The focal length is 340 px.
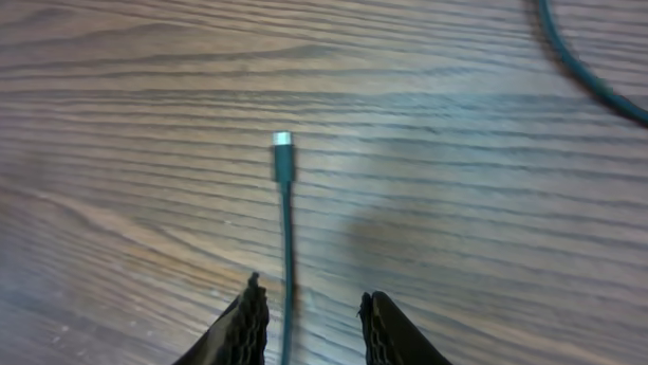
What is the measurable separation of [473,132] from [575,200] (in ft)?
0.183

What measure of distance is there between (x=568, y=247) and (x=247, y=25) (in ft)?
0.656

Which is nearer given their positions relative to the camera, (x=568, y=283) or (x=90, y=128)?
(x=568, y=283)

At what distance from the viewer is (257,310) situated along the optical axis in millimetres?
79

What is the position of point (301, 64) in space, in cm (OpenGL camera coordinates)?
(-1.2, 6.4, -18.6)

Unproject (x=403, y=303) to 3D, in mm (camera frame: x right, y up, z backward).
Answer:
(41, -62, -177)

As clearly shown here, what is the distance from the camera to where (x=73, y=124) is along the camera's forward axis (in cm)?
21.9

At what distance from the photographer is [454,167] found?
0.559 feet

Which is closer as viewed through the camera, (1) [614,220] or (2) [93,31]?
(1) [614,220]

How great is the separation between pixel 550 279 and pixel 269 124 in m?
0.161

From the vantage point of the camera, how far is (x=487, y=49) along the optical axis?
166 millimetres

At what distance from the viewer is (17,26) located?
228 mm

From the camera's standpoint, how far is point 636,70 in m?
0.153

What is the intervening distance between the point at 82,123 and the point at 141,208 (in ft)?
0.227

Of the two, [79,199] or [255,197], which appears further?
[79,199]

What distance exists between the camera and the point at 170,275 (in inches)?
8.08

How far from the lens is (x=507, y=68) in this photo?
0.540ft

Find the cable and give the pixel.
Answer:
[287,259]
